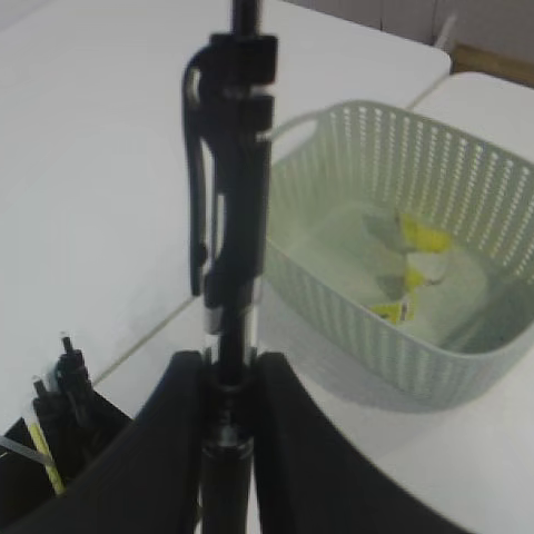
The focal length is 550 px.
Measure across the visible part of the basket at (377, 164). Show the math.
Real size ≈ 16.9 cm
Opposite edges: (352, 354), (463, 132)
Apparent size = √((463 - 352)² + (354 - 132)²) = 248 px
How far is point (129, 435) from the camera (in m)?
0.084
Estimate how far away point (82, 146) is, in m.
0.602
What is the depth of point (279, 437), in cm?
8.6
